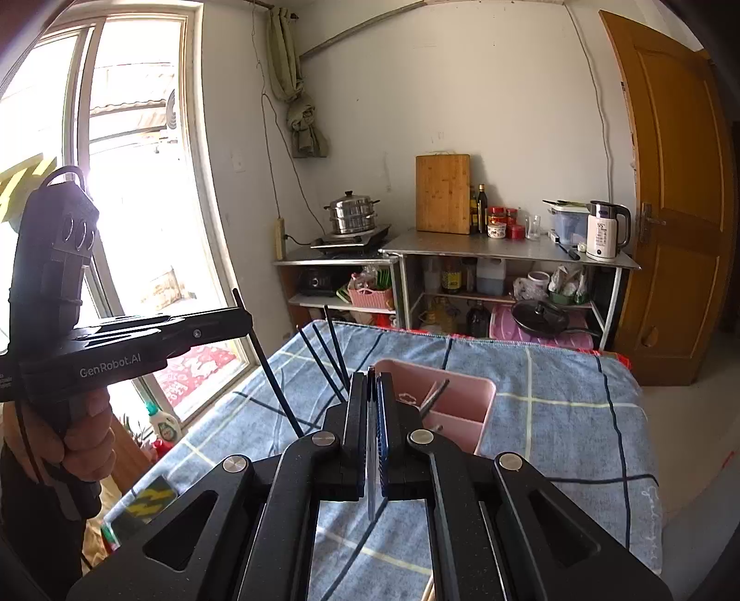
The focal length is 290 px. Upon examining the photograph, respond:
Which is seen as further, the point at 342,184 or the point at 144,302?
the point at 144,302

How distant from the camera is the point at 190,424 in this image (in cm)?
115.1

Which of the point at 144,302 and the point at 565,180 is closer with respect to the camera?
the point at 565,180

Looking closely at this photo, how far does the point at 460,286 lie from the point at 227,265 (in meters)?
1.26

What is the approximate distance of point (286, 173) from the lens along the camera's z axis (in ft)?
4.93

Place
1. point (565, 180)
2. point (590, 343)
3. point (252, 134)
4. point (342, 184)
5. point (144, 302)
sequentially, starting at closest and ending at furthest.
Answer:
point (590, 343) → point (565, 180) → point (252, 134) → point (342, 184) → point (144, 302)

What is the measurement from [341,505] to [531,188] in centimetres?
157.6

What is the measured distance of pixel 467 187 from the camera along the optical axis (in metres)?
1.34

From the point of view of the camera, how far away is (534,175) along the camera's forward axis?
119.3cm

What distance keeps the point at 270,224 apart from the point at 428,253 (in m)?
0.89

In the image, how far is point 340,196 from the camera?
1736 mm

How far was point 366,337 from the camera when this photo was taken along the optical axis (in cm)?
65.7

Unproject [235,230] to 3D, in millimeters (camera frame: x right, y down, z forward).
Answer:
(-674, -405, 1299)

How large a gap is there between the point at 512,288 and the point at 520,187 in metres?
0.56

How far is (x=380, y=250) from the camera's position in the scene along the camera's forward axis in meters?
1.28

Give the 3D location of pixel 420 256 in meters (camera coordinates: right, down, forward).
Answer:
(0.292, -0.299, 1.554)

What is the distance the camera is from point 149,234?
2.67 metres

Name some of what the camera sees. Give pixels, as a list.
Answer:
- window (116, 185)
- thin silvery chopstick (371, 481)
